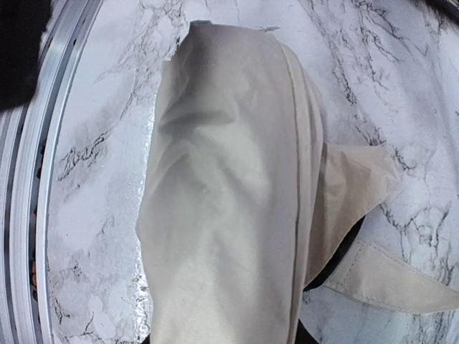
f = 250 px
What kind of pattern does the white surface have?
Grey marble-like veining
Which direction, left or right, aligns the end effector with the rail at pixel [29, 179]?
Left!
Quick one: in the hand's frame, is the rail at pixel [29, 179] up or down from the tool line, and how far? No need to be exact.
About 3 centimeters up.
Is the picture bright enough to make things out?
Yes, the scene is brightly lit and easy to make out.
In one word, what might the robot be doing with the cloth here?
Folding
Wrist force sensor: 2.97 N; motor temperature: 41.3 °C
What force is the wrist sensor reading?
The wrist force sensor is reading 2.97 N.
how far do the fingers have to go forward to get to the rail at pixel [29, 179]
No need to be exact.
Around 5 centimeters to go.
